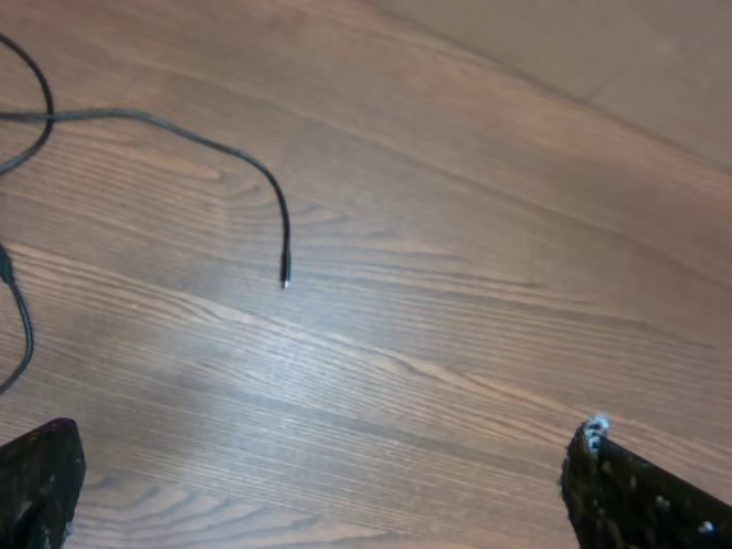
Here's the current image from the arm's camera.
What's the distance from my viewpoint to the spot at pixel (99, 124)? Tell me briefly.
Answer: Estimated at 43.5 cm.
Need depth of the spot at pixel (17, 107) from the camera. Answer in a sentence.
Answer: It's about 41.2 cm away.
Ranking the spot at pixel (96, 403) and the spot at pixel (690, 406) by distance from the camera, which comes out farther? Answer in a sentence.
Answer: The farther one is the spot at pixel (690, 406).
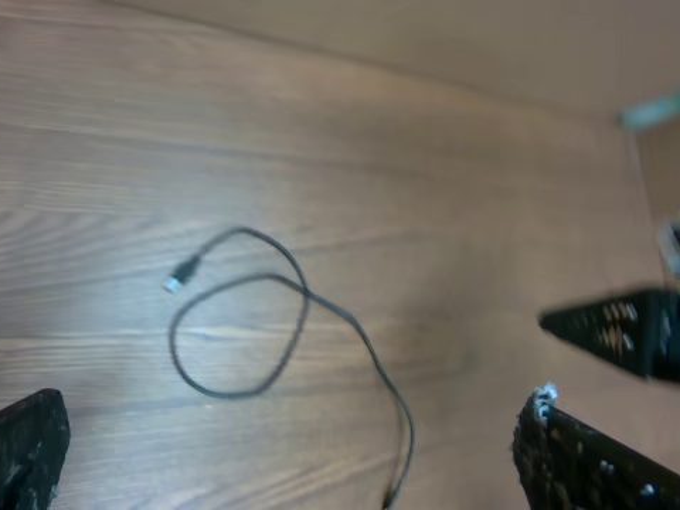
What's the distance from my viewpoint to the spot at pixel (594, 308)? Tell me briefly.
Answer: Estimated at 36.0 cm.
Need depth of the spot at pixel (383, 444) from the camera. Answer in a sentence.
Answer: It's about 57.9 cm away.
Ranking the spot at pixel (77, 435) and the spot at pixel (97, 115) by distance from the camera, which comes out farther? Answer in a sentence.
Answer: The farther one is the spot at pixel (97, 115).
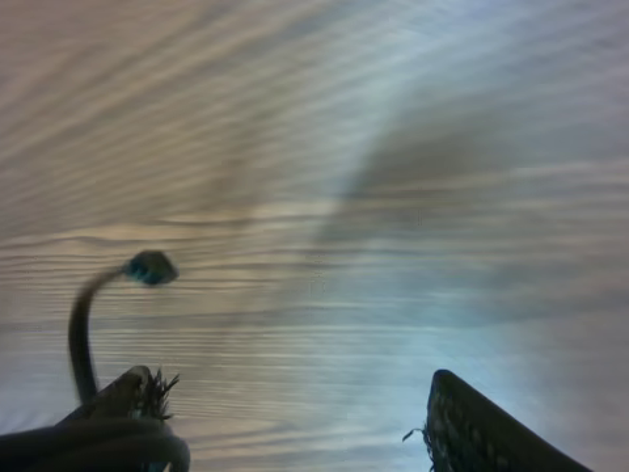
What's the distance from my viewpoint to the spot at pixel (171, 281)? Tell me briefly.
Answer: Estimated at 30.4 cm.
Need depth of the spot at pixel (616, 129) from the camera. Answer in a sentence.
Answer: It's about 21.2 cm away.
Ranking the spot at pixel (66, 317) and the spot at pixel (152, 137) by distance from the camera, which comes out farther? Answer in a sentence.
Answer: The farther one is the spot at pixel (66, 317).
